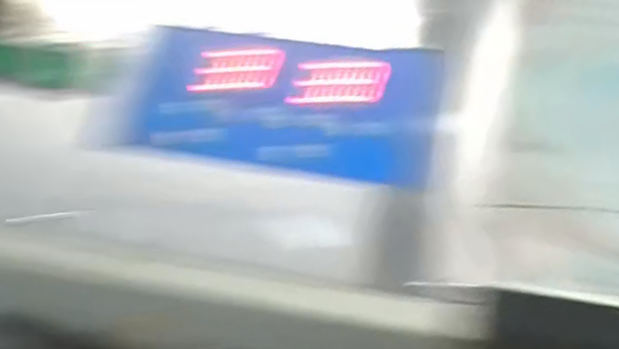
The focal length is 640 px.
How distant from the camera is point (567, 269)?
625 millimetres

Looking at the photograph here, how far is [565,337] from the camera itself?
0.873 m

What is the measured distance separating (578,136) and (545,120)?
45mm

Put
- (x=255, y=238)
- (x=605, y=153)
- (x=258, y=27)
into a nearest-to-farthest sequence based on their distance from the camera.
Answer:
1. (x=255, y=238)
2. (x=605, y=153)
3. (x=258, y=27)

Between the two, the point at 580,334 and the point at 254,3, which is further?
the point at 254,3

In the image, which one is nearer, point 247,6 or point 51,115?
point 51,115

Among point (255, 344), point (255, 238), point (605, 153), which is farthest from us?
point (605, 153)

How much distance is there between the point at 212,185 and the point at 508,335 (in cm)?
66.4

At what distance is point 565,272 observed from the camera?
624 millimetres

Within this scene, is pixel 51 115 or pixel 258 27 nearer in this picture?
pixel 51 115

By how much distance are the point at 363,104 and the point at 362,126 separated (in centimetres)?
1.5

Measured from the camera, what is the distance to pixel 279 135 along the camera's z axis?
1.175ft

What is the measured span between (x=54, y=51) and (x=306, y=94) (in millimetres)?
155

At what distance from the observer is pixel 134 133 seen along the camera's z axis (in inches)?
14.15

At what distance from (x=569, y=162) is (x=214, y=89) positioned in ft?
1.958

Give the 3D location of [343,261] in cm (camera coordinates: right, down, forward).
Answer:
(1.8, 4.6, 33.5)

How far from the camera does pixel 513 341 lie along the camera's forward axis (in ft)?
2.899

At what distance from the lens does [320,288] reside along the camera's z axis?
0.336m

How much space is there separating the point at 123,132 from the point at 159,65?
0.046 metres

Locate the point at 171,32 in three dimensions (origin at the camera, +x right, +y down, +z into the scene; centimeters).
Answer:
(-8.3, -8.5, 38.3)

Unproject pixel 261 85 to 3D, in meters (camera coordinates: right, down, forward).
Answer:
(-0.028, -0.052, 0.369)

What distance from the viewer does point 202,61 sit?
376 mm

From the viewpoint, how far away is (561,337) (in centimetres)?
87.4
